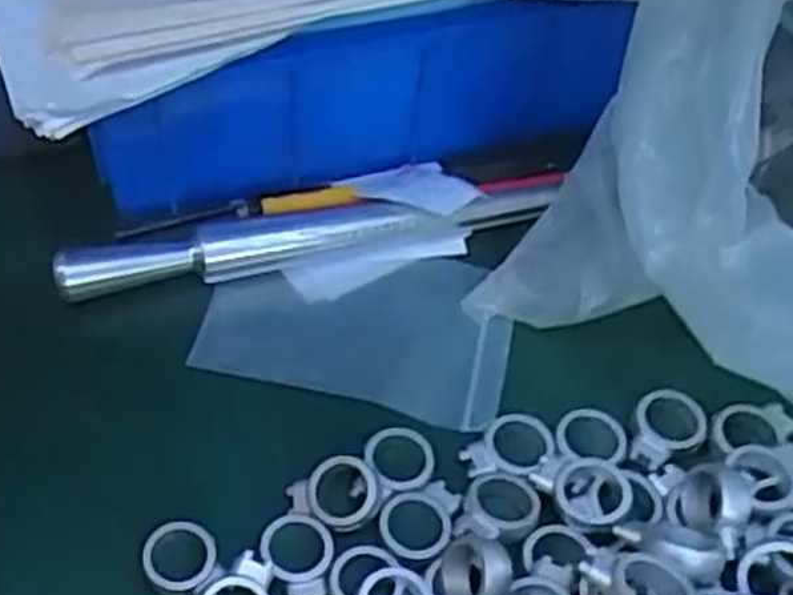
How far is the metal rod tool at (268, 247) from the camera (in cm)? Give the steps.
Opposite edges: (53, 281), (431, 216)
Actual size across the view ≈ 16.3 cm
Apparent size = √((431 − 53)² + (281 − 216)²) = 384 px
Focal length ≈ 970 px
Distance = focal length × actual size ÷ apparent size = 970 × 16.3 ÷ 384 = 41.2 cm
